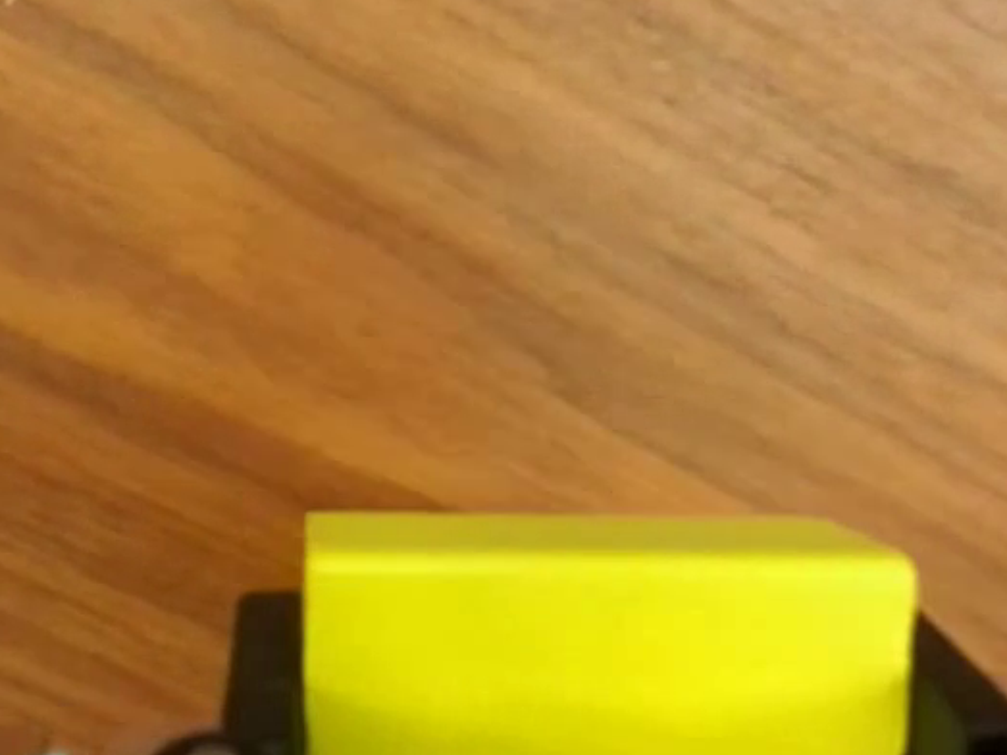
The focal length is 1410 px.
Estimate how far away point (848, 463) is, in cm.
20.6
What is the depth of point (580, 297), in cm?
20.1
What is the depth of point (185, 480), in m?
0.203
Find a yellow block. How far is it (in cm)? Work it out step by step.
Position in the image: (578, 673)
Endpoints: (305, 671), (908, 679)
Size in pixels = √((908 - 305)² + (679 - 671)²) = 603 px
Physical size ≈ 6.1 cm
Depth = focal length · physical size / size in pixels = 1410 · 6.1 / 603 = 14.3 cm
